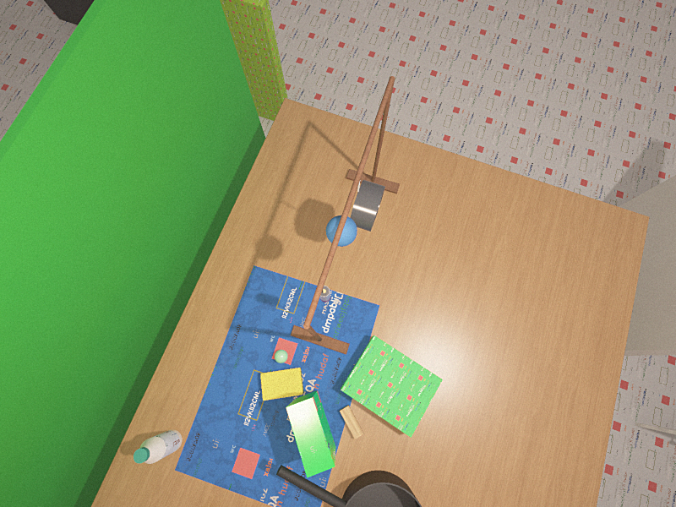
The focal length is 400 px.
Along the camera's viewing axis, the box @ (312, 433) is 83.2 centimeters out.
Measured from the camera, the block @ (351, 422) is 100.5 centimeters away.
Measured from the camera, the farther of pixel (422, 379) and the ball @ (346, 233) is pixel (422, 379).
